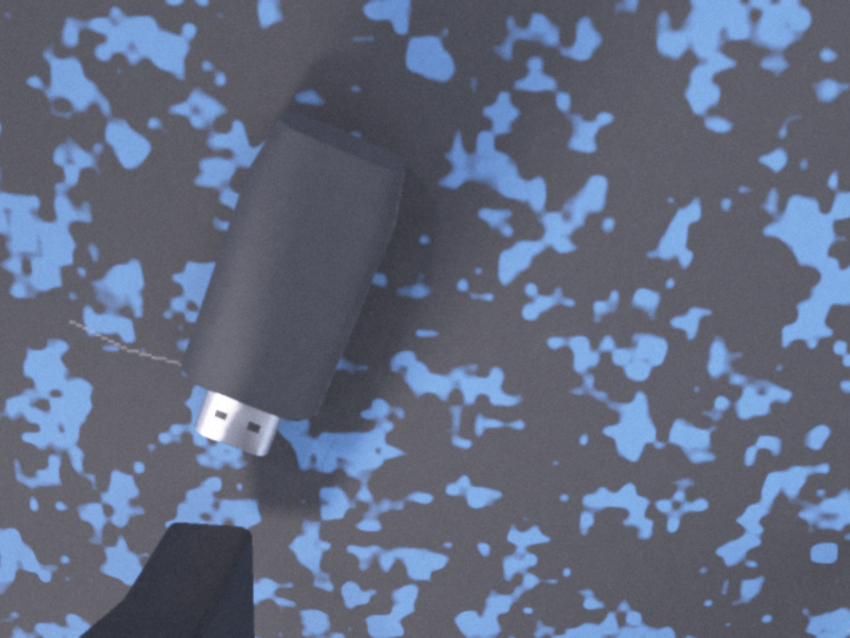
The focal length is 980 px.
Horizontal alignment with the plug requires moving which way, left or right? Confirmed: left.
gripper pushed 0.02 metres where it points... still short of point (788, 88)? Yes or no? No.
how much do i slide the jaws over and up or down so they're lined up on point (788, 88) Needs 0.020 metres right and 0.053 metres up to point at point (788, 88).
